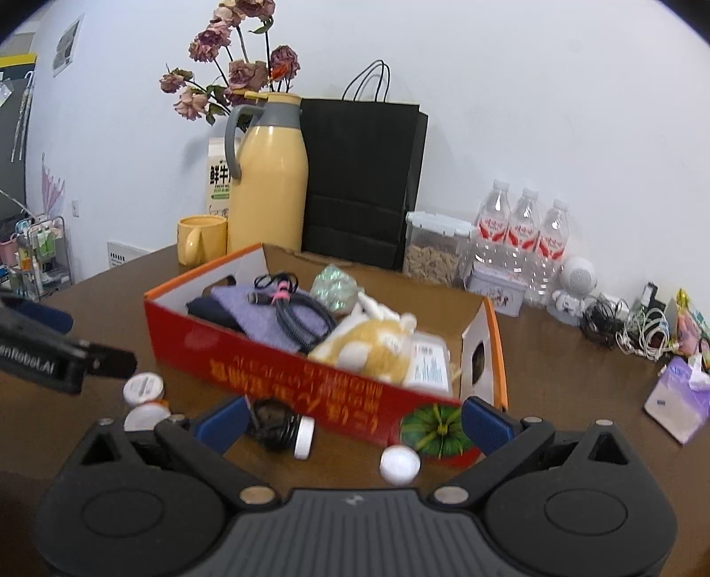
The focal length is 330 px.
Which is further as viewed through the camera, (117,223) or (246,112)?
(117,223)

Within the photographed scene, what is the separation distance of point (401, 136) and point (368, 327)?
1.402 ft

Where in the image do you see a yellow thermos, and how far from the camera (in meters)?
(269, 177), 0.484 meters

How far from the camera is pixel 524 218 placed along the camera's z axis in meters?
0.562

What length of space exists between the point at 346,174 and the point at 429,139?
19.4 centimetres

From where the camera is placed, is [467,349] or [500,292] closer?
[467,349]

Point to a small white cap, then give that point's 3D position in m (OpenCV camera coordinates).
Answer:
[398, 463], at (0.032, 0.106, 0.228)

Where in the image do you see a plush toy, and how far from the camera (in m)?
(372,341), 0.226 m

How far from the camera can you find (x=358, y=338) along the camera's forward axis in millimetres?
229

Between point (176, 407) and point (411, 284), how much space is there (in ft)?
1.014

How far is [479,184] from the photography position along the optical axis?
59.7 centimetres

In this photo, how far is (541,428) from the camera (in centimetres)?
7.9

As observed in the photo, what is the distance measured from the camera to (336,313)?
0.410 metres

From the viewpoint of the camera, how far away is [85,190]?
104.1cm

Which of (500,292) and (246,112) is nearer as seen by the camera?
(246,112)

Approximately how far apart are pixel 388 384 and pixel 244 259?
0.965 ft

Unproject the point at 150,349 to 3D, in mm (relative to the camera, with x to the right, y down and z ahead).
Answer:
(-228, 32, 315)

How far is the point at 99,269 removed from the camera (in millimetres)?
1195

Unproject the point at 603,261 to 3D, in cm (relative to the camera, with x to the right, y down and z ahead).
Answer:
(52.6, -12.6, 55.1)

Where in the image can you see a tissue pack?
(678, 398)

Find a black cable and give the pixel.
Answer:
(305, 320)

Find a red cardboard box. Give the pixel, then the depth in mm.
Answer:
(284, 368), 241 mm

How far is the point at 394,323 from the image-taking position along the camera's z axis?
0.792ft
